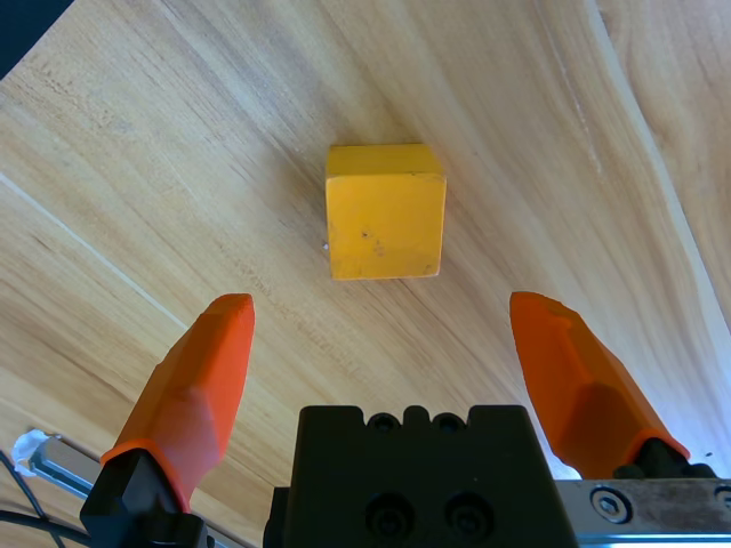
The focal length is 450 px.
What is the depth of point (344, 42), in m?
0.160
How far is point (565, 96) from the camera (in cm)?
17.3
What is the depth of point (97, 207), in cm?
18.6
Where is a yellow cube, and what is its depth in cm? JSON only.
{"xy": [385, 211], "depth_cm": 15.4}
